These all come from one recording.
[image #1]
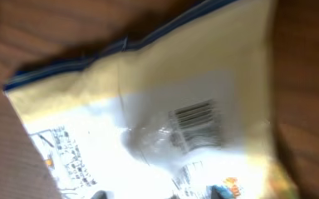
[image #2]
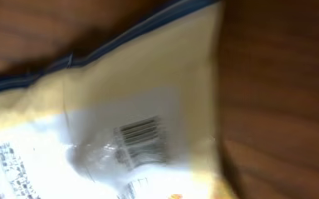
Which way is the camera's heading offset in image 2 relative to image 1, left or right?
right
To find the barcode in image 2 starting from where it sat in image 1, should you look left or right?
left
